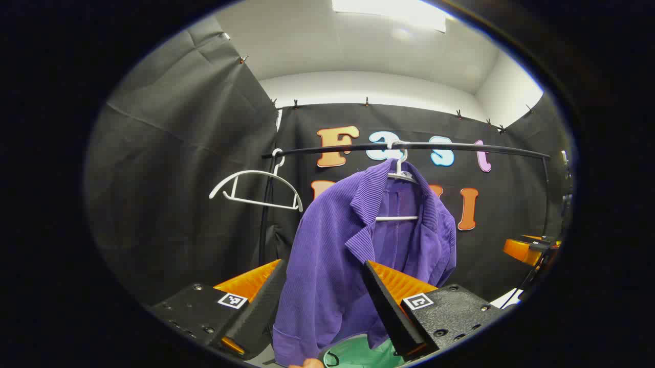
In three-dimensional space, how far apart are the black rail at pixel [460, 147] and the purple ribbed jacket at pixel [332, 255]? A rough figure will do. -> A straight line from the black rail at pixel [460, 147] to the purple ribbed jacket at pixel [332, 255] would be 0.36 meters long.
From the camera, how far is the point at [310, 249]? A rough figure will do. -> From where the picture was taken, the point at [310, 249] is about 0.20 meters away.
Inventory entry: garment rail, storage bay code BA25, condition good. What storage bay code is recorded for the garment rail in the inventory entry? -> The recorded storage bay code is BA25.
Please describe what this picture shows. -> A purple garment hangs from a rail in front of black curtains decorated with colourful letters, with a gripper's jaws in the foreground.
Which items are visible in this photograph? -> Purple jacket, white hangers, black rail, colourful letters, black curtains, gripper jaws
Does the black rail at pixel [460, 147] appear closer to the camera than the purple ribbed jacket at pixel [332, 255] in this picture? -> no
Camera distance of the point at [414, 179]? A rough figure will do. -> From the viewpoint of this photo, the point at [414, 179] is 0.31 meters away.
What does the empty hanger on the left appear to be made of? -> The empty hanger appears to be made of white plastic.
